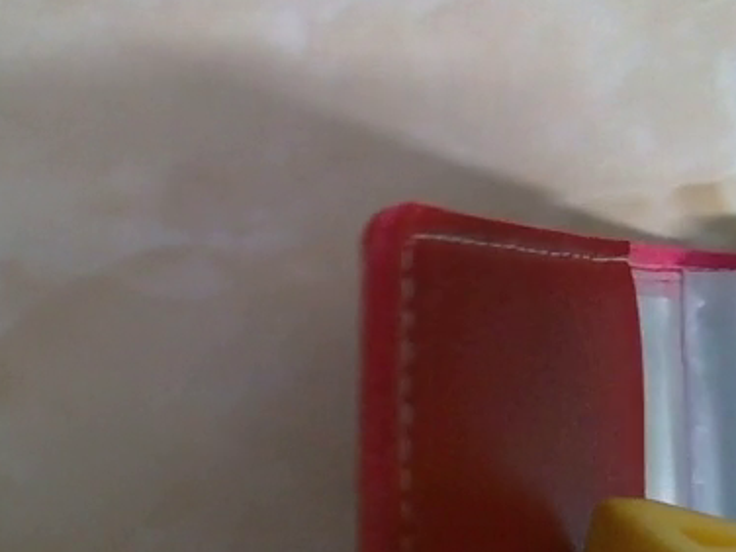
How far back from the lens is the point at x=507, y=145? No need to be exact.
12 cm
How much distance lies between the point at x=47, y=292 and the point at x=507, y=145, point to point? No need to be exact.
7 cm
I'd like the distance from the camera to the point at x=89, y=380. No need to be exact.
10 cm
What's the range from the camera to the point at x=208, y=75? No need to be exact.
11 cm
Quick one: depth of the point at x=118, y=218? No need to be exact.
10 cm
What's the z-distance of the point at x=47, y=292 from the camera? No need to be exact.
10 cm
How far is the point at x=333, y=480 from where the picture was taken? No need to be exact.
11 cm
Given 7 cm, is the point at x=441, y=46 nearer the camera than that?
no
